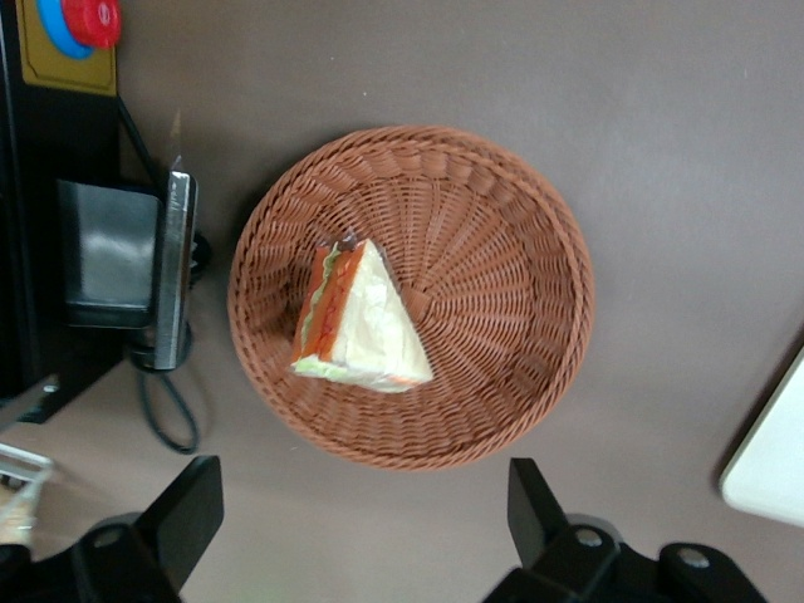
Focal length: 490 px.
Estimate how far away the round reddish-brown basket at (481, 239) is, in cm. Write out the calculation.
Actual size ≈ 28.8 cm
Opposite edges: (229, 298), (593, 298)
Size in pixels = 593 - 229 = 364 px
Distance = focal length * actual size / size in pixels = 490 * 28.8 / 364 = 38.8 cm
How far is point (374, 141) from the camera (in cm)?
34.7
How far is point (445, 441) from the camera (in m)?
0.445
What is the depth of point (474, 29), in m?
0.371
